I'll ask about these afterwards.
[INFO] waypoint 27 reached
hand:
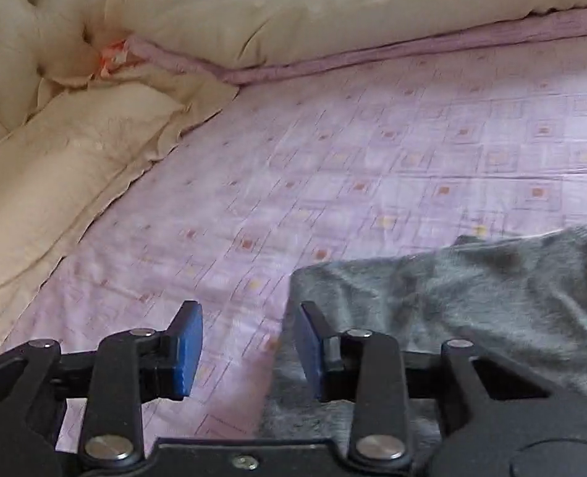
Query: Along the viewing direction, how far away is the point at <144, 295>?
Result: ~43.0 cm.
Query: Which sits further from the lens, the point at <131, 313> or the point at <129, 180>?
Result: The point at <129, 180>.
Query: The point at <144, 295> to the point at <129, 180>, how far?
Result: ~27.9 cm.
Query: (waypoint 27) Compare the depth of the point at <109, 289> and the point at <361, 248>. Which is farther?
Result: The point at <109, 289>.
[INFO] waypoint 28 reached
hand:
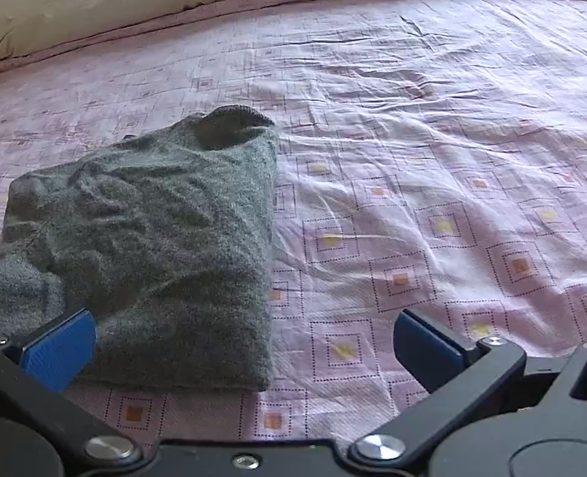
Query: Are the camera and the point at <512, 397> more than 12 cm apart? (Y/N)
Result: N.
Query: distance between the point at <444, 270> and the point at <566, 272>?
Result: ~8.4 cm.
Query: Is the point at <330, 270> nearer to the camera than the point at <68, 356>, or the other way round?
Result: The point at <68, 356>.
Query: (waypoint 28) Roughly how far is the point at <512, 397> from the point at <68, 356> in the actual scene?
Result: ~10.8 cm.
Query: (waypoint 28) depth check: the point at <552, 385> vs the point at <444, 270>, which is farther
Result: The point at <444, 270>.
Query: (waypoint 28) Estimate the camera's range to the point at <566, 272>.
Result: ~25.9 cm.
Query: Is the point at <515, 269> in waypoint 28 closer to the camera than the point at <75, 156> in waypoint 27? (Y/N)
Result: Y.
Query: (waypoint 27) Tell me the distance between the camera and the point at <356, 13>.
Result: ~58.4 cm.
